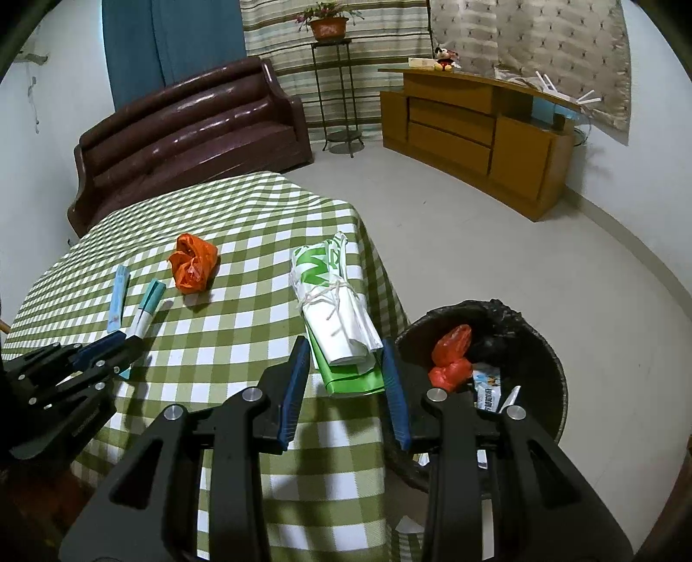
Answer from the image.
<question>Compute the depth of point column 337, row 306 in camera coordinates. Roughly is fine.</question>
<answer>11 cm</answer>
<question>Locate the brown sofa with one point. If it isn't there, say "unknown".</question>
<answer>column 190, row 129</answer>
